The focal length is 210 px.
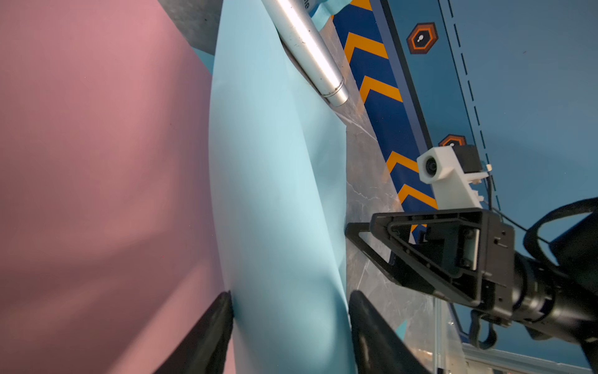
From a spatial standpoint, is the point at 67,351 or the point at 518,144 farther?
the point at 518,144

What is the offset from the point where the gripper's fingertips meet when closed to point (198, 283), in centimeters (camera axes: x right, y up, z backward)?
(-5.1, 0.0, -1.9)

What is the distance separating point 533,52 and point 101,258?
534mm

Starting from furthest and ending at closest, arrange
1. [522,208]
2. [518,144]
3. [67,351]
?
1. [522,208]
2. [518,144]
3. [67,351]

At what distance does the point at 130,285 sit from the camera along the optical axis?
9.3 centimetres

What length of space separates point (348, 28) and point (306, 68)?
10.33 inches

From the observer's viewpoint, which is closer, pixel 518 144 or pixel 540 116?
pixel 540 116

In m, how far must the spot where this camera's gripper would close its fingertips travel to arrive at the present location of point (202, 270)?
0.06

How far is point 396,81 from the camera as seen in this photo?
0.41 m

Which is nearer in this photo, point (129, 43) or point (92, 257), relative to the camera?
point (92, 257)

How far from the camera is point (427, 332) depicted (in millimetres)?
405

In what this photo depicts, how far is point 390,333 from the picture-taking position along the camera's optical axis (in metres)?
0.07

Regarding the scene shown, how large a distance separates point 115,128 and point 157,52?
0.05 meters

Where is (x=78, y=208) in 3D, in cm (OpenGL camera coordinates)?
(-8.7, -0.9, -8.5)

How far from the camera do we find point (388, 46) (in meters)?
0.39

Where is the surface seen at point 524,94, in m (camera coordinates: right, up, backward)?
(0.371, 0.133, -0.334)

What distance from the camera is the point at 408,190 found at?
50.0 centimetres

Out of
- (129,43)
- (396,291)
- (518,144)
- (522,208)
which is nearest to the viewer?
(129,43)

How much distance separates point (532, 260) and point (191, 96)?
31.7 centimetres

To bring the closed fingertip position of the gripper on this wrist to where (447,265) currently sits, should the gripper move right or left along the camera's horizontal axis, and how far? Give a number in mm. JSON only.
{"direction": "right", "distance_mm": 125}

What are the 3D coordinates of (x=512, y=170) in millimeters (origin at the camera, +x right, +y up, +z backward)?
(406, 22, -385)

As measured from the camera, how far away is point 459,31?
33.7 centimetres

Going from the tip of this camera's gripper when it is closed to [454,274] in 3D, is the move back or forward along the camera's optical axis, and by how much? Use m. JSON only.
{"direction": "forward", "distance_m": 0.065}

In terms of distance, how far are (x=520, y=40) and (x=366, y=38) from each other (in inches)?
8.94

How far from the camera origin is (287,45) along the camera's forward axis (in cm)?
21.4

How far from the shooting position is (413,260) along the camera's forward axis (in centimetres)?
17.0

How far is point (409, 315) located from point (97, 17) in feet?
1.56
